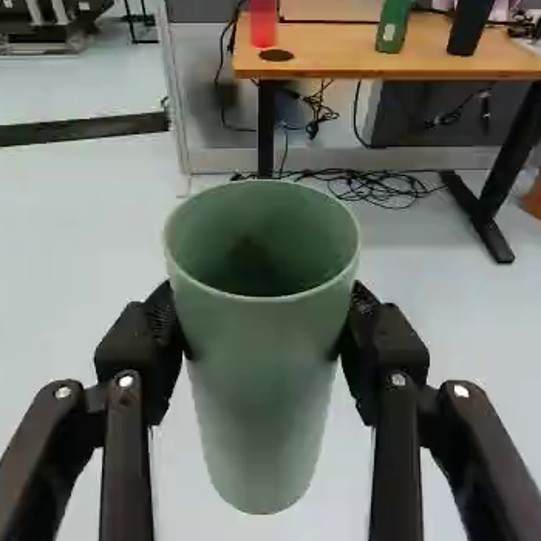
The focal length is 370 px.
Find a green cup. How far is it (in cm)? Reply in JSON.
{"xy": [265, 376], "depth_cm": 13.5}
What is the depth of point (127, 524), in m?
0.082
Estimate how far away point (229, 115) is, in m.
1.558
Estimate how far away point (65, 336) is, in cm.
106.0
